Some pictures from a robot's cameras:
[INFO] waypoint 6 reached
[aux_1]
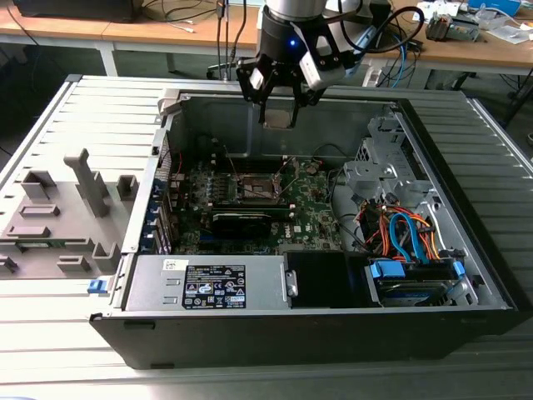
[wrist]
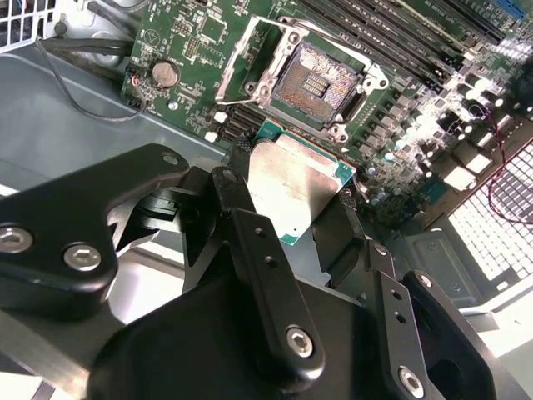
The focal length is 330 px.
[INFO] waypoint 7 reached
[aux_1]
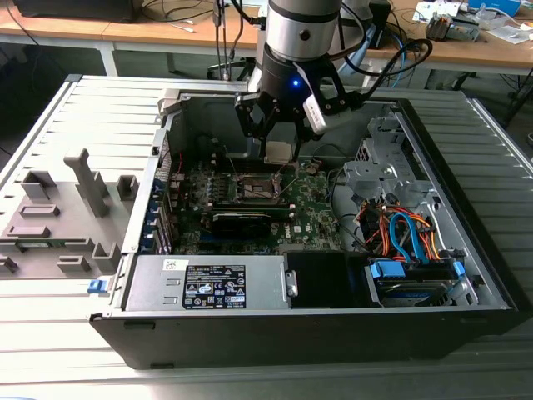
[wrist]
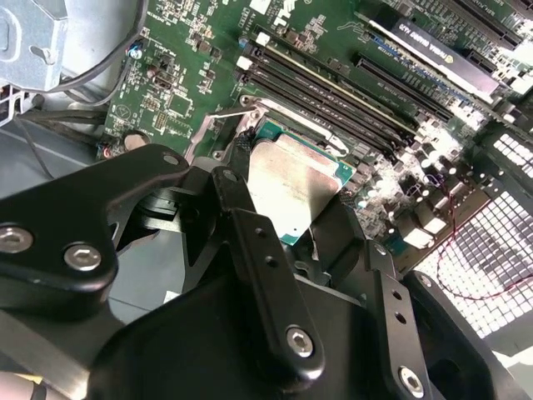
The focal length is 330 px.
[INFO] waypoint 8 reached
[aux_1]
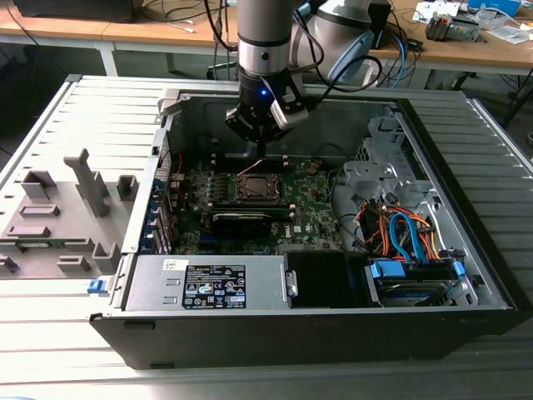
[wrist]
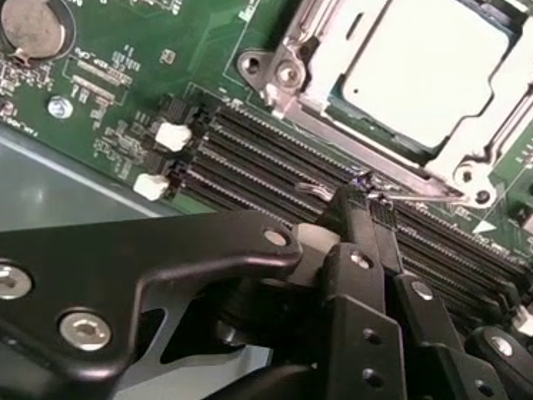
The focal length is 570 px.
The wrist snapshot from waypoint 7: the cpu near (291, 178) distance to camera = 0.145 meters
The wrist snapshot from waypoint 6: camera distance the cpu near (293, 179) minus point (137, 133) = -0.115 meters
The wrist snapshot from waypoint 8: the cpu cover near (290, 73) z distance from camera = 0.187 meters
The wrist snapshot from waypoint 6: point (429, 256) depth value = 0.278 meters
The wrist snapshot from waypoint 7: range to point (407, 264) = 0.321 meters
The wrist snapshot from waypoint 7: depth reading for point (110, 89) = 0.274 meters
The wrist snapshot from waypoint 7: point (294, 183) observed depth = 0.146 meters
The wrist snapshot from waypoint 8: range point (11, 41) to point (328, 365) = 0.164 meters
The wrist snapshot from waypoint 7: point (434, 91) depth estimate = 0.252 meters
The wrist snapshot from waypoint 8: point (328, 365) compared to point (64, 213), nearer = Point (328, 365)
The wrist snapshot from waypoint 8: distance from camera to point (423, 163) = 0.196 meters
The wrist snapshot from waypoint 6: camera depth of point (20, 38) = 0.228 meters
